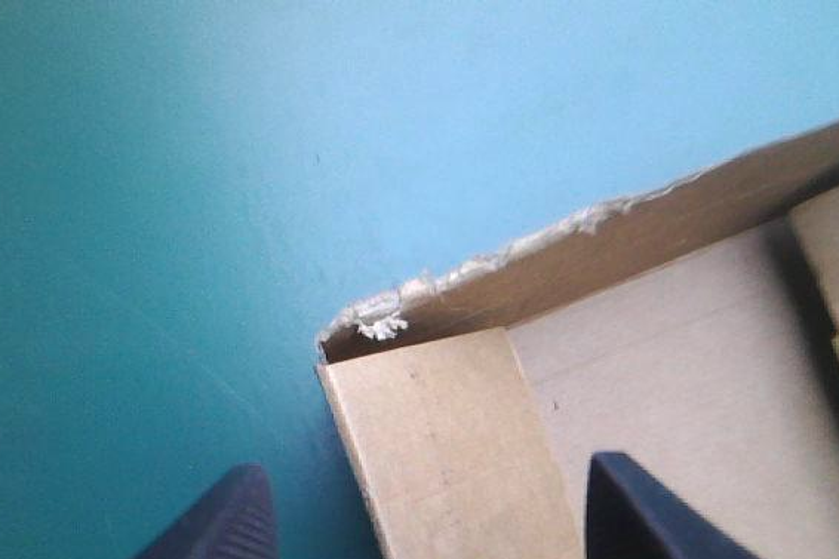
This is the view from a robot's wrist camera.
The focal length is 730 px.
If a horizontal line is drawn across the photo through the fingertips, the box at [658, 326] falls above it.
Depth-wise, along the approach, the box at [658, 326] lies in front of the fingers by 21.6cm.
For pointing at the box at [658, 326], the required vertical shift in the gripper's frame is down.
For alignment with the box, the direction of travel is right.
